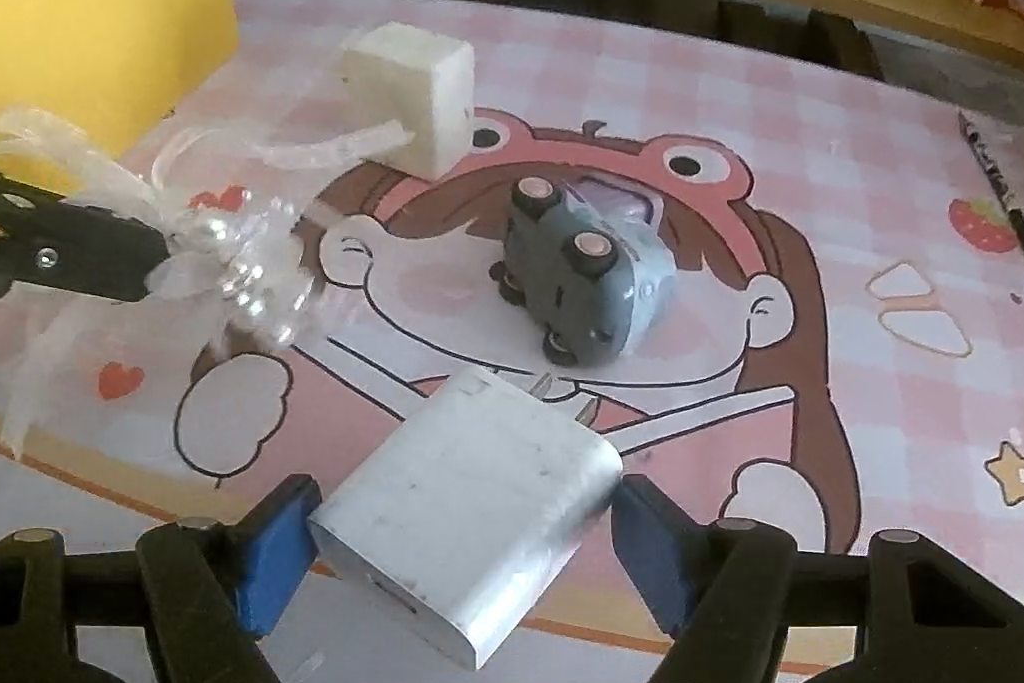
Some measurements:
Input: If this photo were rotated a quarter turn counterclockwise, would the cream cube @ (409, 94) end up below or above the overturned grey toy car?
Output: below
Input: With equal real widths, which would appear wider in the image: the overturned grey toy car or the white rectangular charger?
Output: the white rectangular charger
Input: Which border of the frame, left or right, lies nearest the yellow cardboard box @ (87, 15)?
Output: left
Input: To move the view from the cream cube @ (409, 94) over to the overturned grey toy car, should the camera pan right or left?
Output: right
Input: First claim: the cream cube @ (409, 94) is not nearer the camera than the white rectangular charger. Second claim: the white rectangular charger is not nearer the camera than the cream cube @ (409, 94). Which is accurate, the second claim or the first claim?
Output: the first claim
